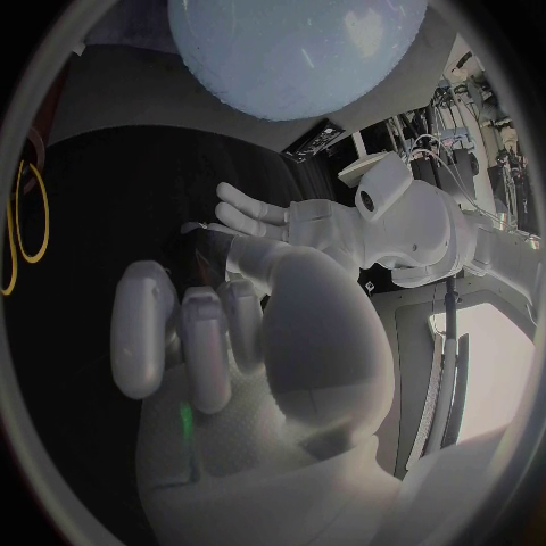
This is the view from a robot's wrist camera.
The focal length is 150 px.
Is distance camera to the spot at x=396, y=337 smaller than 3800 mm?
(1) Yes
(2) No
(1) Yes
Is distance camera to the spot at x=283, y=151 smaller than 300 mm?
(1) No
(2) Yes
(1) No
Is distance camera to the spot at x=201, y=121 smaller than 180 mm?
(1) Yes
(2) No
(2) No
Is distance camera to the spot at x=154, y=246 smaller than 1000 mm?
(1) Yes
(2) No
(1) Yes
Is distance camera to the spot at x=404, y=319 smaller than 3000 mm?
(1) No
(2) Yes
(2) Yes
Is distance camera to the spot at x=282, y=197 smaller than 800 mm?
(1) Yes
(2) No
(2) No
